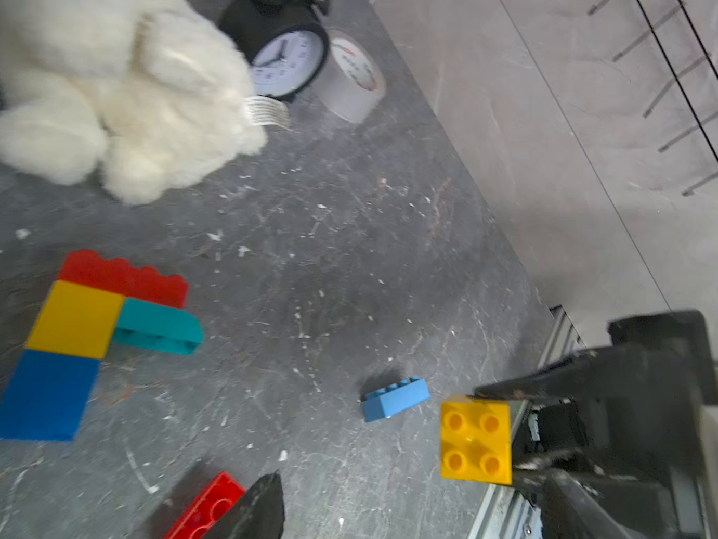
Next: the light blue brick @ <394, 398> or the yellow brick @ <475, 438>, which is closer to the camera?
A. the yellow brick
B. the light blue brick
A
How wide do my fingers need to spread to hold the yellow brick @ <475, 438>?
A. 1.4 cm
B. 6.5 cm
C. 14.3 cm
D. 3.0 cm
D
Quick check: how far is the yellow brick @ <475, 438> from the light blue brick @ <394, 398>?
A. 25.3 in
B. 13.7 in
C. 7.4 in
C
